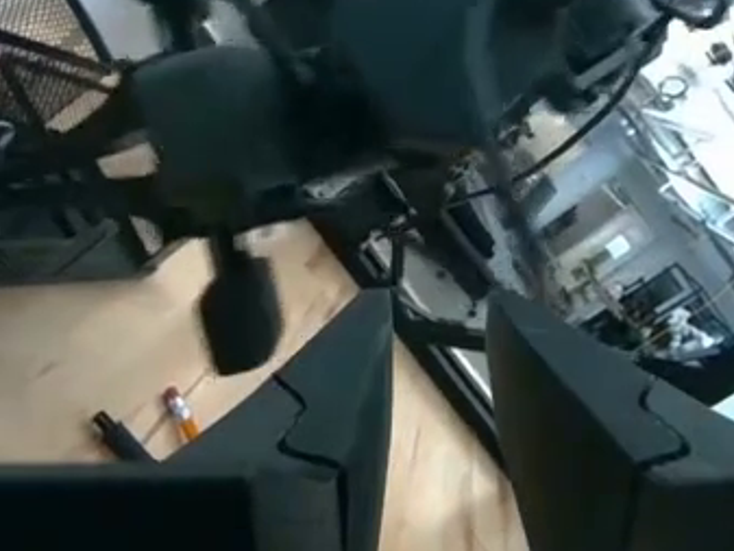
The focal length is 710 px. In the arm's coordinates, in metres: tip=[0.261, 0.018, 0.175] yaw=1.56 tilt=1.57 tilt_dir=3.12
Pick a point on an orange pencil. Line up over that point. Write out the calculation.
Orange pencil: at (177, 406)
Spot straight below the gripper: below the picture
Offset right in the picture ~ 0.068 m
Offset up in the picture ~ 0.215 m
Picture right, in the arm's axes = (cos(yaw), sin(yaw)) = (cos(1.56), sin(1.56)) = (0.011, 1.000)
Picture up, in the arm's axes = (-sin(yaw), cos(yaw)) = (-1.000, 0.011)
Move = offset right * picture right + offset up * picture up = 0.068 * (0.011, 1.000) + 0.215 * (-1.000, 0.011) = (-0.214, 0.070) m
Goal = tip + move = (0.261, 0.018) + (-0.214, 0.070) = (0.047, 0.088) m
Length of the move = sqrt((-0.214)**2 + 0.070**2) = 0.225 m
Lined up before moving (within 0.02 m)? 0.225 >= 0.02, so no
